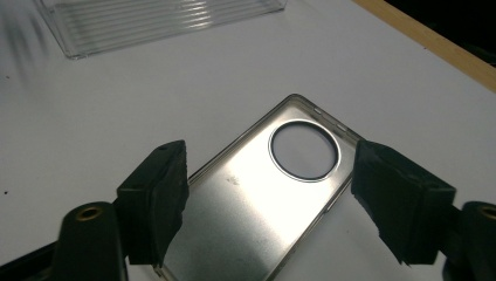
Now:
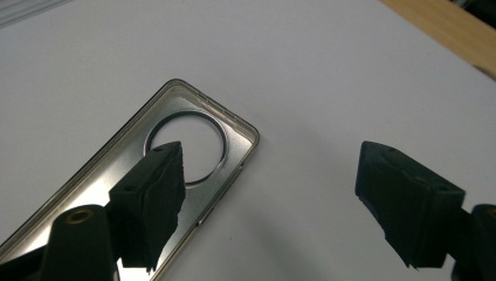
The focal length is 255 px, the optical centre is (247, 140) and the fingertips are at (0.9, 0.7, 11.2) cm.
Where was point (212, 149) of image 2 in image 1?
[325, 153]
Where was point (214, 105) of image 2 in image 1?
[327, 118]
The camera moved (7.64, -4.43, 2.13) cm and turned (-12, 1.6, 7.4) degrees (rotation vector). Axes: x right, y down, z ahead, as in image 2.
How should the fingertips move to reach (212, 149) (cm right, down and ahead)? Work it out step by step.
Same point in image 1: (325, 153)
Lens distortion: small
With the camera's turn undone = (325, 153) rotated by (12, -1.6, -7.4) degrees = (316, 90)
Parallax in x = 316 − 212 = 104 px
Pixels from centre = 316 − 247 = 69 px
Depth = (focal length × move right − pixels from centre × move ahead) / parallax = (255 × 7.64 − 69 × 2.13) / 104 = (1948.2 − 146.97) / 104 = 1801.23 / 104 = 17.3 cm
Right of the camera = (x − centre x) × depth / focal length = (212 − 247) × 17.3 / 255 = -2.4 cm
Down from the camera = (y − centre y) × depth / focal length = (149 − 140) × 17.3 / 255 = 0.6 cm
From the fingertips = (right, down, depth) − fingertips = (-2.4, 0.6, 17.3) − (0.9, 0.7, 11.2) = (-3.3, -0.1, 6.1) cm
Between the fingers? no
